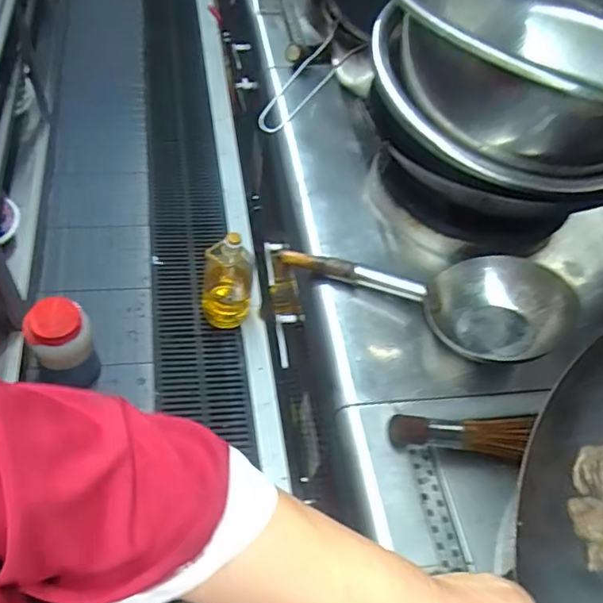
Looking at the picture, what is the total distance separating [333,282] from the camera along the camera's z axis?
2.957ft

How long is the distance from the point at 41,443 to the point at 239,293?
1.499 meters

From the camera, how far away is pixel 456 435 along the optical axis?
29.99 inches

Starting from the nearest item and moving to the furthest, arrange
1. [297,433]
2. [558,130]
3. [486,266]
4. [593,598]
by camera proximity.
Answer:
[593,598] → [558,130] → [486,266] → [297,433]

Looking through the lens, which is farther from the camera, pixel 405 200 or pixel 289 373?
pixel 289 373

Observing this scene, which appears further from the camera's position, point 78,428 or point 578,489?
point 578,489

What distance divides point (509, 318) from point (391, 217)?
0.292 m

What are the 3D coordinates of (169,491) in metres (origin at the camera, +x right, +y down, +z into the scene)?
(-0.079, 0.113, 0.302)

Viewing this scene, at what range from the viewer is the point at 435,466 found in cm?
80.2

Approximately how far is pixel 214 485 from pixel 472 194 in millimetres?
634

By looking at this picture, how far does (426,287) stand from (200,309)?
41.36 inches

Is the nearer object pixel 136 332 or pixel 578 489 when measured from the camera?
pixel 578 489

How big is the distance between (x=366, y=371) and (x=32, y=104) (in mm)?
1861

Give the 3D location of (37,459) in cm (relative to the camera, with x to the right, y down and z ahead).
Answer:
(-12.7, 7.6, 23.7)

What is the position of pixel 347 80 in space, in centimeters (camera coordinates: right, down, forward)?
(9.1, -47.6, 121.5)

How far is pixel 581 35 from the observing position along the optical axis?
105.5cm

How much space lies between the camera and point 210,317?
175.9 centimetres

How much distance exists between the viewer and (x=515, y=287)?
35.14 inches

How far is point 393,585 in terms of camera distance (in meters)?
0.347

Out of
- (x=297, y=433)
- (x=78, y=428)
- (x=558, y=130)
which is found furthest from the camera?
(x=297, y=433)

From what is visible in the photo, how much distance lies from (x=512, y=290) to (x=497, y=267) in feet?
0.142

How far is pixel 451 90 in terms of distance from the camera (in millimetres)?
885

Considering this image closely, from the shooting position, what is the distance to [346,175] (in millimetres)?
1112
